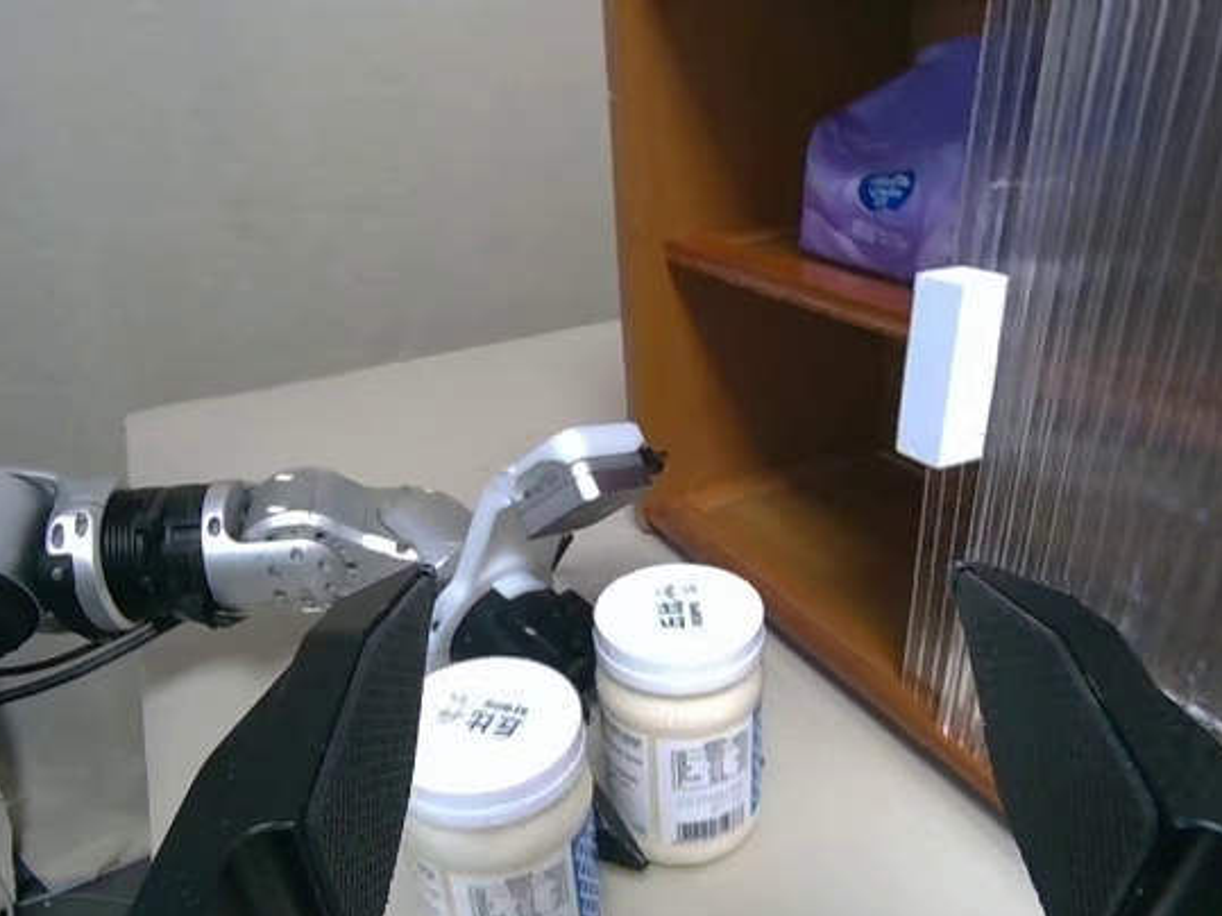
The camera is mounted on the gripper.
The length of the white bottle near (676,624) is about 10 cm.
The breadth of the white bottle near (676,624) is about 5 cm.
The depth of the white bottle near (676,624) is 28 cm.
